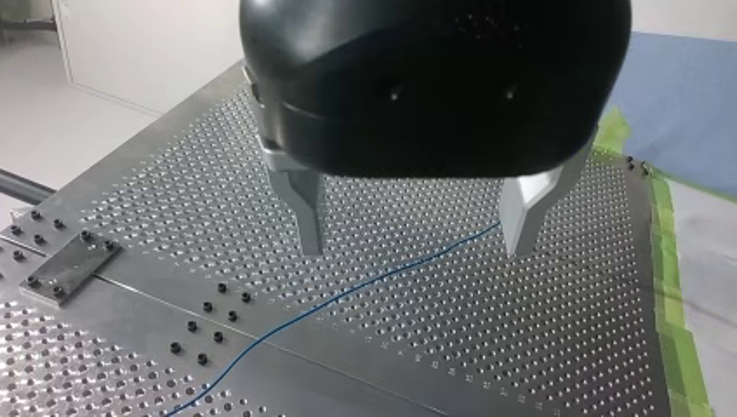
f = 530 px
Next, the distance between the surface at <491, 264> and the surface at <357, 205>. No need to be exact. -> 21 centimetres
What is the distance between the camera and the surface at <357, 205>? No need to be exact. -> 77 centimetres
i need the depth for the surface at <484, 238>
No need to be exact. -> 78 centimetres
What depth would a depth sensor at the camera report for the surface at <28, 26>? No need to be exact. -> 216 centimetres
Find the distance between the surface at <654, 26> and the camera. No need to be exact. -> 141 centimetres
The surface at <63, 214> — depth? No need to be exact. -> 64 centimetres
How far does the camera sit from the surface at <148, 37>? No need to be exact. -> 177 centimetres
